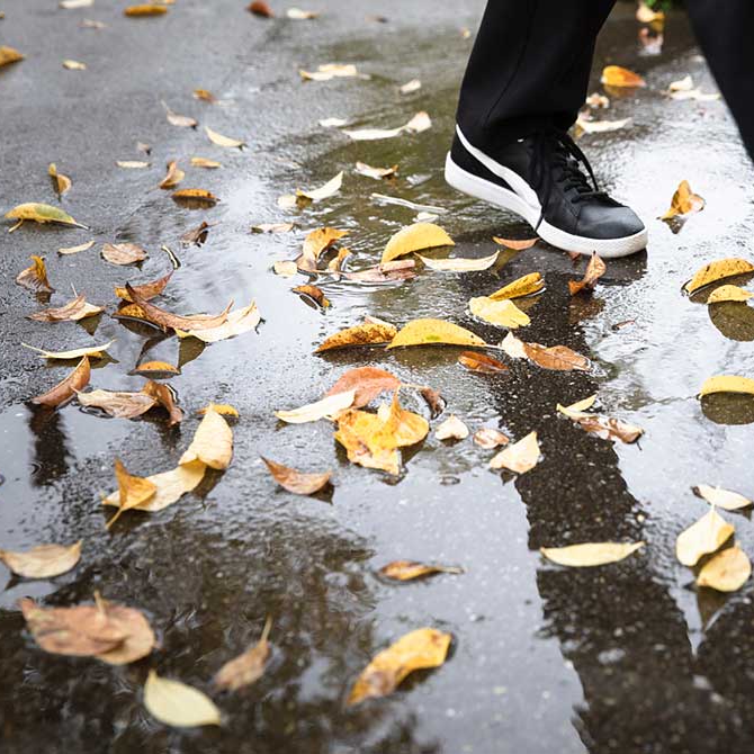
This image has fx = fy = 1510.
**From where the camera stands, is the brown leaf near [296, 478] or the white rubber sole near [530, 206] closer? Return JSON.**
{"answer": "brown leaf"}

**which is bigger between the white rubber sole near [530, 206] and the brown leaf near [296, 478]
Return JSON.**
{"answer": "white rubber sole"}

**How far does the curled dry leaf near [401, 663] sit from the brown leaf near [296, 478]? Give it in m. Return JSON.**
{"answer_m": 0.32}

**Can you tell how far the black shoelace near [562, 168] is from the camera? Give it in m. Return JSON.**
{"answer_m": 2.24}

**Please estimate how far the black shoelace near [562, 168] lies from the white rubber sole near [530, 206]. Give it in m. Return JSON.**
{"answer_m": 0.08}

